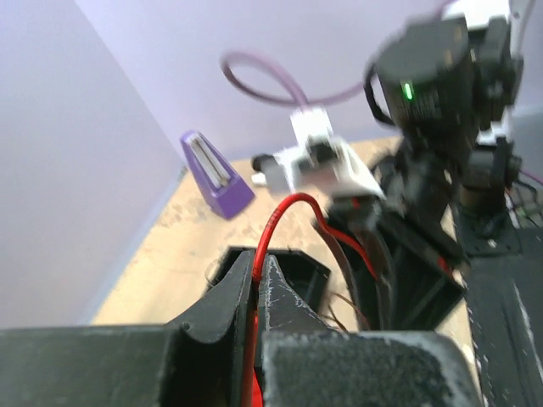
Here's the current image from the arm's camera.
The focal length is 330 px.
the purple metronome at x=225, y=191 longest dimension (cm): 20.7
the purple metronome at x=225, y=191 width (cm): 9.1
